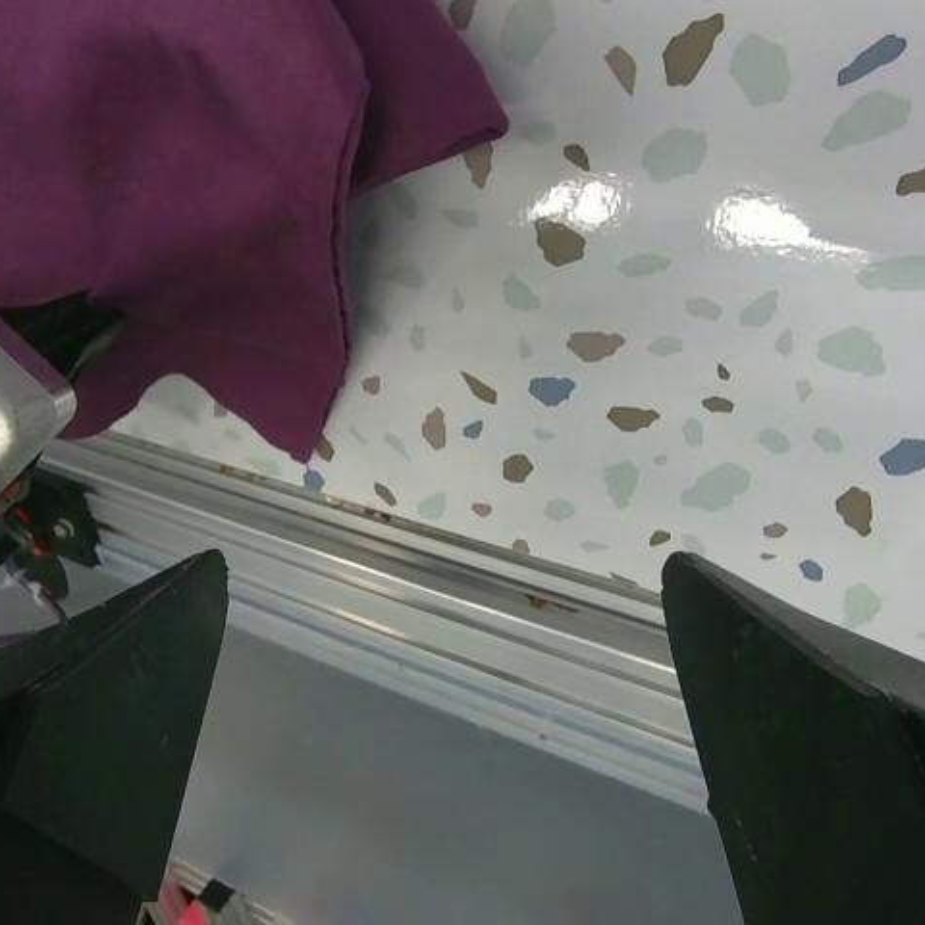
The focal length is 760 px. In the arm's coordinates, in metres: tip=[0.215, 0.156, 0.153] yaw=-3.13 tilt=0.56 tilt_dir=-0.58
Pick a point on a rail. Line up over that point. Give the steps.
Rail: pixel (455, 617)
Where the gripper would land: (647, 320)
Gap right in the image ≈ -0.077 m
Gap up in the image ≈ -0.175 m
Image right, in the arm's axes = (cos(yaw), sin(yaw)) = (cos(-3.13), sin(-3.13)) = (-1.000, -0.012)
Image up, in the arm's axes = (-sin(yaw), cos(yaw)) = (0.012, -1.000)
Move = gap right * image right + gap up * image up = -0.077 * (-1.000, -0.012) + (-0.175) * (0.012, -1.000) = (0.075, 0.176) m
New position = tip + move = (0.215, 0.156) + (0.075, 0.176) = (0.290, 0.332) m
Distance to move = sqrt(0.075^2 + 0.176^2) = 0.191 m
Lined up before moving (within 0.02 m)? 0.191 >= 0.02, so no
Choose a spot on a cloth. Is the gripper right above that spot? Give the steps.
Cloth: pixel (110, 174)
Where the gripper would land: (647, 320)
Gap right in the image ≈ -0.194 m
Gap up in the image ≈ 0.039 m
Image right, in the arm's axes = (cos(yaw), sin(yaw)) = (cos(-3.13), sin(-3.13)) = (-1.000, -0.012)
Image up, in the arm's axes = (-sin(yaw), cos(yaw)) = (0.012, -1.000)
Move = gap right * image right + gap up * image up = -0.194 * (-1.000, -0.012) + 0.039 * (0.012, -1.000) = (0.194, -0.037) m
New position = tip + move = (0.215, 0.156) + (0.194, -0.037) = (0.409, 0.119) m
Distance to move = sqrt(0.194^2 + (-0.037)^2) = 0.197 m
Lined up (within 0.02 m)? 0.197 >= 0.02, so no
